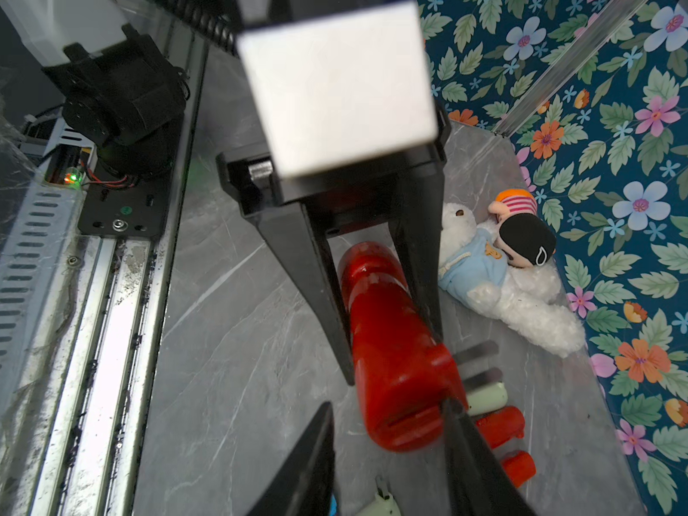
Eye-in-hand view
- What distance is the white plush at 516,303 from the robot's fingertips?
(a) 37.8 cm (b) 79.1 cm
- (a)
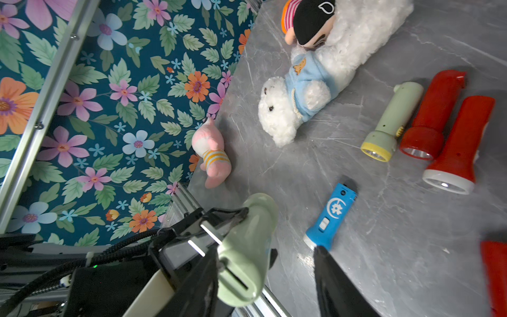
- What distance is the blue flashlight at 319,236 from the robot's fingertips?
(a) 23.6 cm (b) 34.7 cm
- (a)
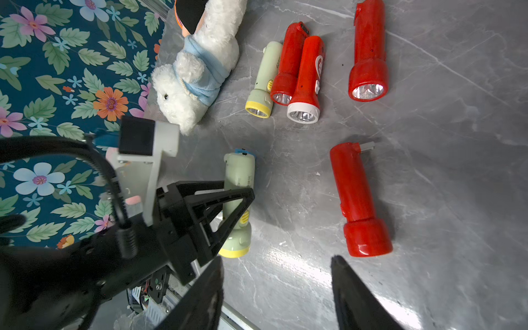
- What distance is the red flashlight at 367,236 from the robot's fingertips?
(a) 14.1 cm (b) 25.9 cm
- (a)
